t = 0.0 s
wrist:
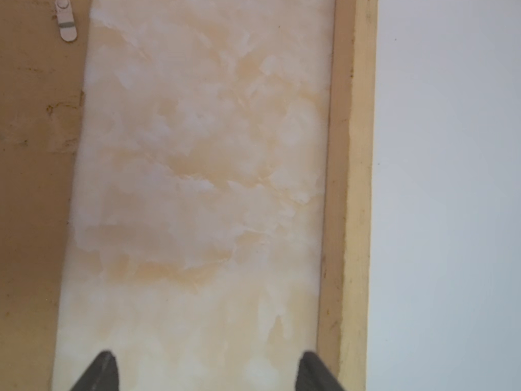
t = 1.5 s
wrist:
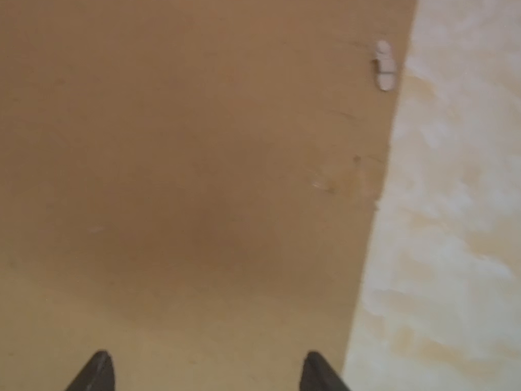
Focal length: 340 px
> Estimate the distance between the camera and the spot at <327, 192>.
6.5 in
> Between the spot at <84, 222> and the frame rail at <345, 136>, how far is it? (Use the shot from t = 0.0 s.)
5.5 in
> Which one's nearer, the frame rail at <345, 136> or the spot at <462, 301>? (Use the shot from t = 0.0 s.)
The frame rail at <345, 136>
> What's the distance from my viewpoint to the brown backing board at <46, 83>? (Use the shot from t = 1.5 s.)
5.6 in
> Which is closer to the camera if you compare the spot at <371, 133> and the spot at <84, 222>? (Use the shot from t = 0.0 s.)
The spot at <84, 222>
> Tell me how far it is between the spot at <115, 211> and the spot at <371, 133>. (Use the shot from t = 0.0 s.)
5.5 in
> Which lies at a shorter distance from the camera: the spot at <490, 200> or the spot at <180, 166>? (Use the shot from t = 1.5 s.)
The spot at <180, 166>
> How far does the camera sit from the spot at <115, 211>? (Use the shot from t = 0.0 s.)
6.2 in
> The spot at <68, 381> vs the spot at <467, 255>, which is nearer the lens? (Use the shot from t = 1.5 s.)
The spot at <68, 381>
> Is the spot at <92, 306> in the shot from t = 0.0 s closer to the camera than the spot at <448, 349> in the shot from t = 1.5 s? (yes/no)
Yes
